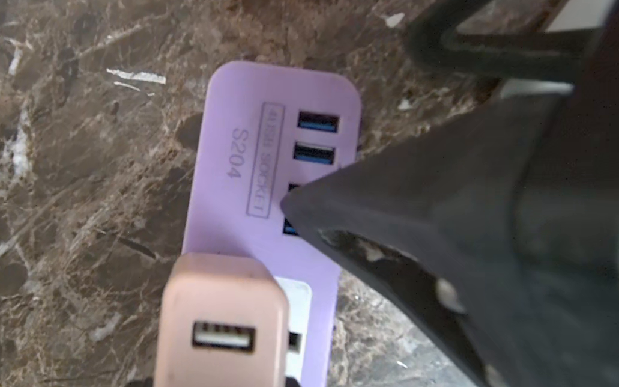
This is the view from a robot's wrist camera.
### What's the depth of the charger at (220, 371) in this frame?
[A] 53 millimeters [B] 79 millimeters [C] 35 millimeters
B

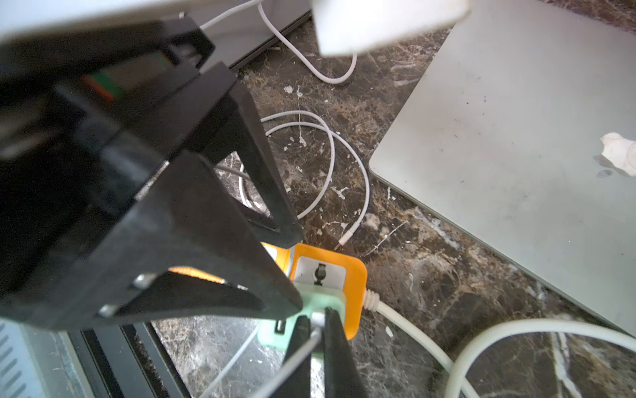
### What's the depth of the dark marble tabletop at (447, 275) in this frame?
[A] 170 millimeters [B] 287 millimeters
A

